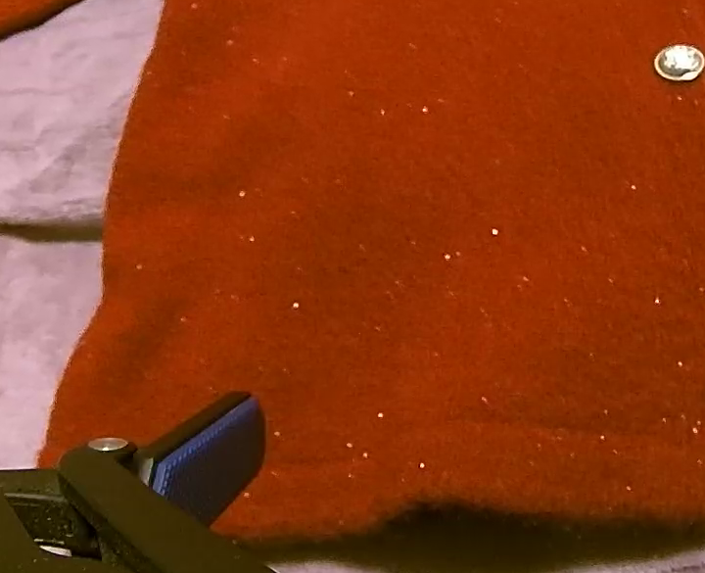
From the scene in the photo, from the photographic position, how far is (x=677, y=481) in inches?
6.61

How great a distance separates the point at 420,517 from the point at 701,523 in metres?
0.078

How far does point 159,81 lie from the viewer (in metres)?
0.299

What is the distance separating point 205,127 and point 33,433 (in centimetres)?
13.4

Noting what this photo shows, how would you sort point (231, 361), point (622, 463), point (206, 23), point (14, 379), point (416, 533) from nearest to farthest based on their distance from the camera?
point (622, 463) → point (416, 533) → point (231, 361) → point (14, 379) → point (206, 23)

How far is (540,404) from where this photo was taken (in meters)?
0.187

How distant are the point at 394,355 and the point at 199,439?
10.3 cm

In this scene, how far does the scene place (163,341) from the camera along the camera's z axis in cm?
24.0

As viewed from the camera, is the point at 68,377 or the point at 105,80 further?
the point at 105,80

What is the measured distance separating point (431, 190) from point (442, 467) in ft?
0.301

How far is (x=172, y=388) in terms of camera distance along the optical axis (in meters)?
0.230

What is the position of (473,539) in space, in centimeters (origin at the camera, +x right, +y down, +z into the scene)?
(3.1, 7.1, 19.6)

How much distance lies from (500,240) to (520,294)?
19 mm

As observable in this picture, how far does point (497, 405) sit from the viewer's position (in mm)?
190

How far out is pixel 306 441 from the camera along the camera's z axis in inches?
8.25

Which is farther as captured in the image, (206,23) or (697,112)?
(206,23)

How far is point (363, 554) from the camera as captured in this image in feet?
0.663

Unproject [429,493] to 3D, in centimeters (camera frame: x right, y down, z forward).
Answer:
(1.8, 5.1, 17.7)

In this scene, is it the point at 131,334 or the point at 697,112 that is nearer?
the point at 697,112

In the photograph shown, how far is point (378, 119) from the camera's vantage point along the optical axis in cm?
25.3

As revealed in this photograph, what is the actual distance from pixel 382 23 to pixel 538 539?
195 millimetres

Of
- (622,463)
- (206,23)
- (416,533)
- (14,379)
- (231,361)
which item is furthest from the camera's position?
(206,23)

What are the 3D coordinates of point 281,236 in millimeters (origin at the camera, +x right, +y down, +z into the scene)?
(-24, -16, 243)
